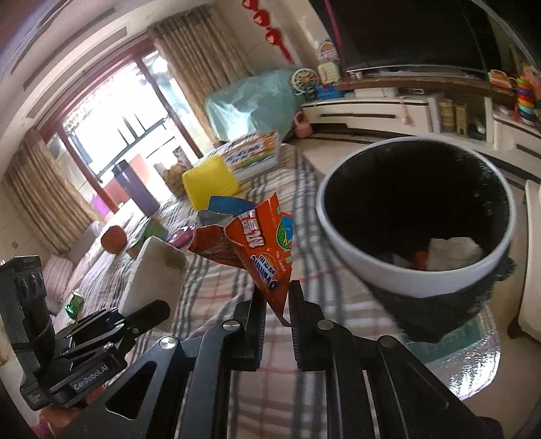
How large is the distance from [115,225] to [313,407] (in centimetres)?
65.8

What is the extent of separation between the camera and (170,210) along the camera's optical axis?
1.572 ft

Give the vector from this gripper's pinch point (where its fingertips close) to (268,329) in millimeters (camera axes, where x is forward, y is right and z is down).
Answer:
(22, -6, 40)

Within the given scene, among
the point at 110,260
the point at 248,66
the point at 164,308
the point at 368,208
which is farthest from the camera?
the point at 248,66

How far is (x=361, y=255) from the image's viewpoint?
12.8cm

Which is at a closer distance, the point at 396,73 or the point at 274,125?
the point at 396,73

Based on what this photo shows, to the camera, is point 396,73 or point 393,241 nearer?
point 393,241

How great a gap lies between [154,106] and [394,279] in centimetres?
420.5

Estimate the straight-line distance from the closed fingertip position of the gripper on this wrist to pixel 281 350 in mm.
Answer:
49

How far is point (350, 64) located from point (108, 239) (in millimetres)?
1728

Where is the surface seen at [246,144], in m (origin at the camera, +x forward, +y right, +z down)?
(0.469, -0.069, -0.211)

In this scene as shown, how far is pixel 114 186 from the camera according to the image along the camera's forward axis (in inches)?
112.42

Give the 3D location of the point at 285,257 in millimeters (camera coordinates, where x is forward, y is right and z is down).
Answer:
(108, 6, 13)

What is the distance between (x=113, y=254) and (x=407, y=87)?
5.226 feet

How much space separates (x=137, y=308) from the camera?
0.445 feet

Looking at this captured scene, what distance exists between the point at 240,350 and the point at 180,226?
1.121ft

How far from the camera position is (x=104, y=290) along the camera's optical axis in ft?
1.159

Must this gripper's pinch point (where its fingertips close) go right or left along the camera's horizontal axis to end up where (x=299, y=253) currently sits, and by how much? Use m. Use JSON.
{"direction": "right", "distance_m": 0.021}

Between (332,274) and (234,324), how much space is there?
0.318 feet

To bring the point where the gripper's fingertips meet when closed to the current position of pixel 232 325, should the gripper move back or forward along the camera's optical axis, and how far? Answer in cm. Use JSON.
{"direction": "back", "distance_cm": 5.3}

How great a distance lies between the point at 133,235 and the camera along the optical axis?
1.702ft

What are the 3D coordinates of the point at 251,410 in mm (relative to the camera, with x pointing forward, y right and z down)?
(108, -17, 127)

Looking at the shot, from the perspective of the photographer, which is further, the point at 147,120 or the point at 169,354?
the point at 147,120

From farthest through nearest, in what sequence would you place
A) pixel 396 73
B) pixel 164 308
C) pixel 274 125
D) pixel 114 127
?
pixel 114 127
pixel 274 125
pixel 396 73
pixel 164 308

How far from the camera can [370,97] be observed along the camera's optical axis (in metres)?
1.070

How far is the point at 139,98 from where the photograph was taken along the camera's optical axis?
2511 millimetres

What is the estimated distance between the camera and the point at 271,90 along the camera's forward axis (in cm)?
159.8
